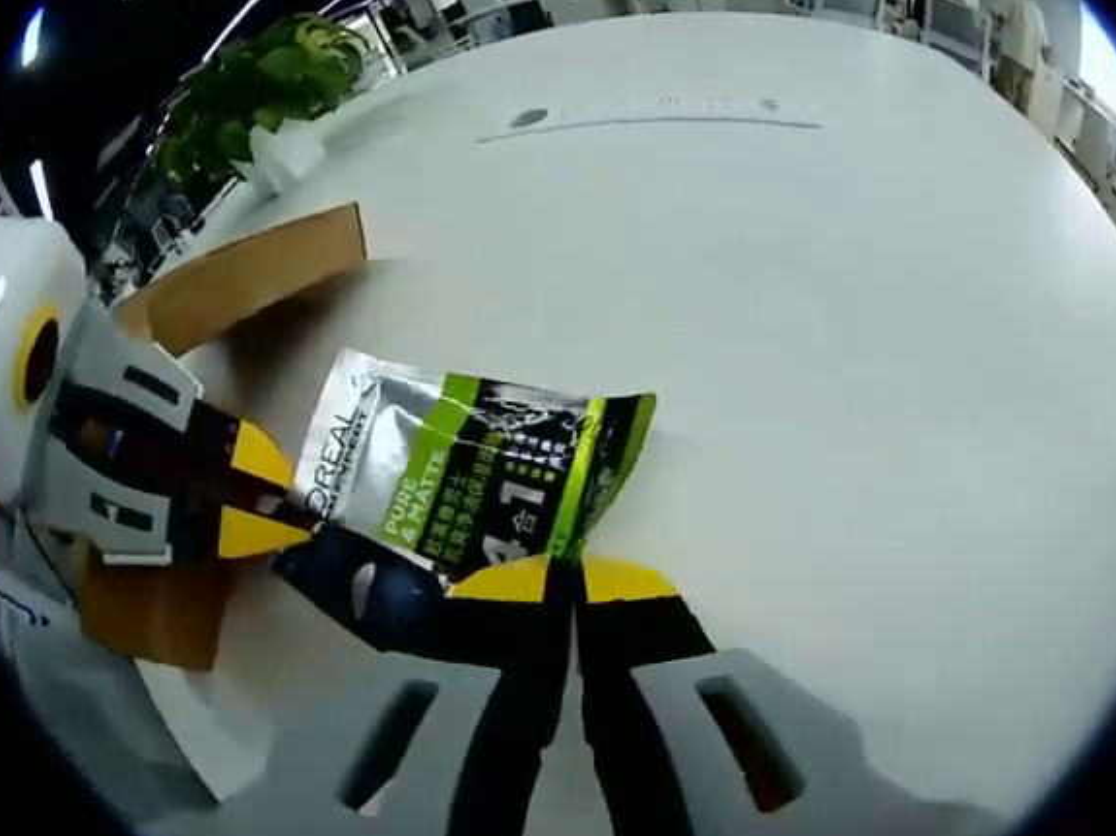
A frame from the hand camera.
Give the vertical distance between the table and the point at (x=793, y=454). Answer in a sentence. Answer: Its height is 0.0 cm.
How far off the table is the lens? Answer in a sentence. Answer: The camera is at 13.2 cm.
